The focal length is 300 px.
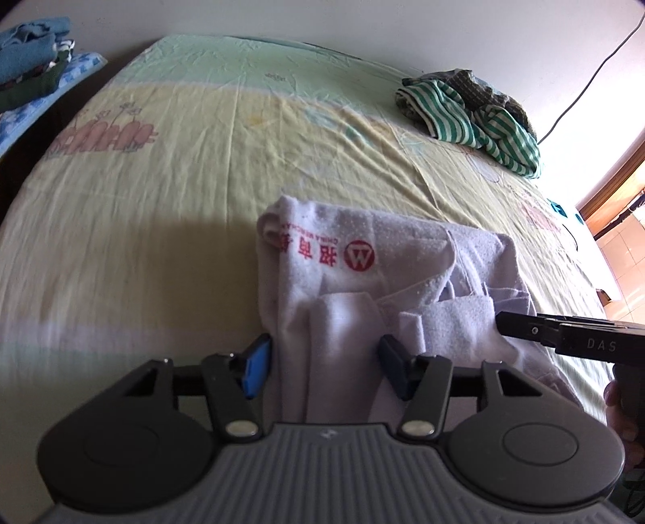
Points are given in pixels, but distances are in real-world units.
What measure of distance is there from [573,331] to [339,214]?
175mm

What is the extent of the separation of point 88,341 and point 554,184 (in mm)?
1364

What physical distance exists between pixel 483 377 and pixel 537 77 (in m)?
0.90

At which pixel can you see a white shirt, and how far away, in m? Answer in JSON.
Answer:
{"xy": [363, 274], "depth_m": 0.175}

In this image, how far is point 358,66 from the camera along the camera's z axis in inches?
19.69

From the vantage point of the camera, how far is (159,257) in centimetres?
16.9

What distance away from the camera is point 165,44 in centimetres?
35.6

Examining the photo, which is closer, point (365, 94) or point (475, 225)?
point (475, 225)

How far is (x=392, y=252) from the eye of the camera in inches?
7.33

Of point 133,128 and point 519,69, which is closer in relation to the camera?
point 133,128

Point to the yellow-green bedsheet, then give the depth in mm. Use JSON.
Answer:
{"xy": [161, 181], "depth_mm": 201}

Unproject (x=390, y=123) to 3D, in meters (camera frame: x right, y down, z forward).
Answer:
(0.082, -0.205, 0.385)

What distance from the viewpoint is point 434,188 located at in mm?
324

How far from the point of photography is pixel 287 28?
0.45 meters

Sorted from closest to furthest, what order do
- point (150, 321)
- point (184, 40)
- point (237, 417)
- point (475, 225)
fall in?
point (237, 417) → point (150, 321) → point (475, 225) → point (184, 40)

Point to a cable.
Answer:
(587, 84)

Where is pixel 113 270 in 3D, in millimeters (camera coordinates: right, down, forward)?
(-138, 1, 152)

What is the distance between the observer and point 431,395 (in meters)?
0.07

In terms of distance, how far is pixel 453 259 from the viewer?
0.602 ft

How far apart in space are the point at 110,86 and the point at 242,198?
28.4cm
